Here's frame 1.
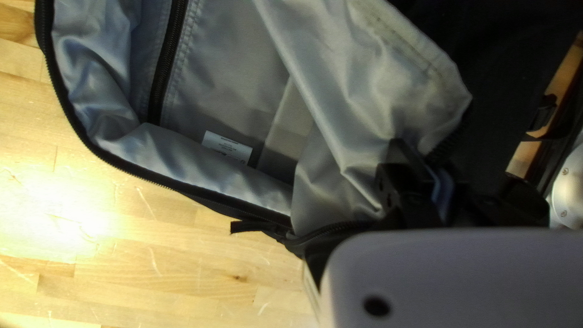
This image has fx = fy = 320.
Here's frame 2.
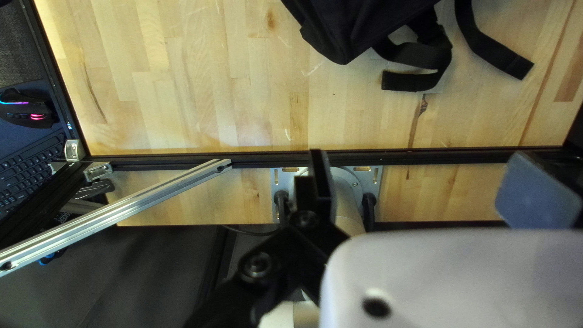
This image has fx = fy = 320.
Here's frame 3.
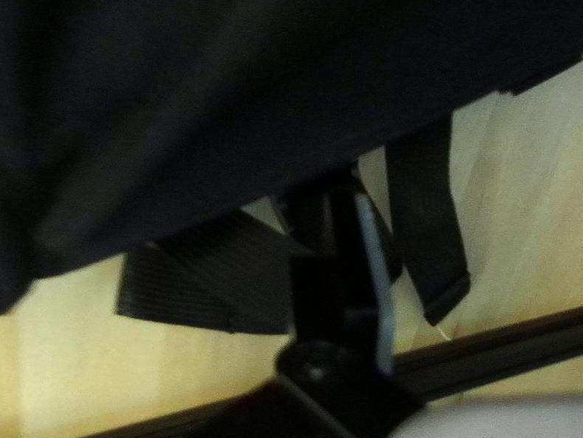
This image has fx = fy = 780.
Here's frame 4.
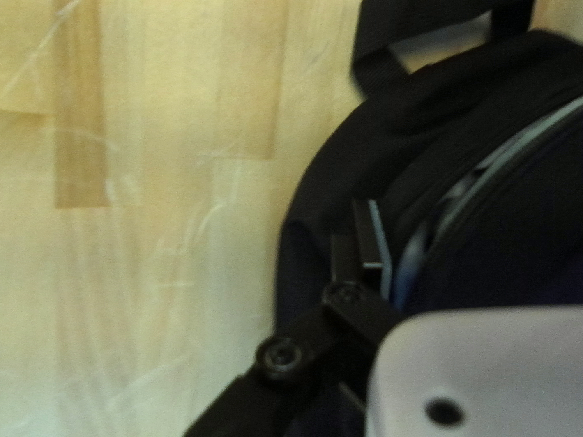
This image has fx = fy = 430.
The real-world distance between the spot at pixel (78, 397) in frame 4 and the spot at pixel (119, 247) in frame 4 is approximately 6.4 centimetres.
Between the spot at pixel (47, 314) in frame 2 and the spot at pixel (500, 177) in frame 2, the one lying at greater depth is the spot at pixel (47, 314) in frame 2.
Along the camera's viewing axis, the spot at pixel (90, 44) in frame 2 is 44.3 centimetres out.
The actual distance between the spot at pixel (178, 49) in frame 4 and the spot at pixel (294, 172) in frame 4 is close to 7.3 centimetres.
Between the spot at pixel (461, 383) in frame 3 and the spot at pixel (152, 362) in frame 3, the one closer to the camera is the spot at pixel (152, 362) in frame 3.
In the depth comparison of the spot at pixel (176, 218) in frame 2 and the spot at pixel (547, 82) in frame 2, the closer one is the spot at pixel (547, 82) in frame 2.
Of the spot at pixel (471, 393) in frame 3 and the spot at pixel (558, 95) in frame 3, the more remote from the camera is the spot at pixel (471, 393) in frame 3.
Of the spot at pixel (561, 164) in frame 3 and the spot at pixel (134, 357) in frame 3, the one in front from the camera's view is the spot at pixel (134, 357) in frame 3.
